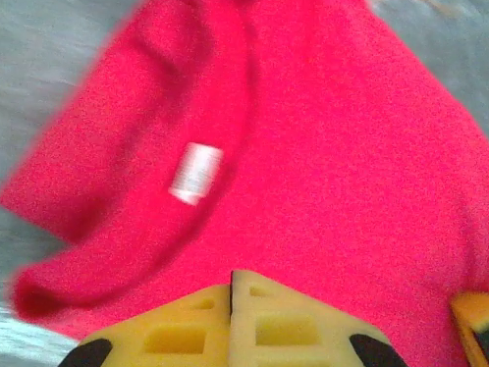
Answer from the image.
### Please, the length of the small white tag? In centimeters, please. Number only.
3

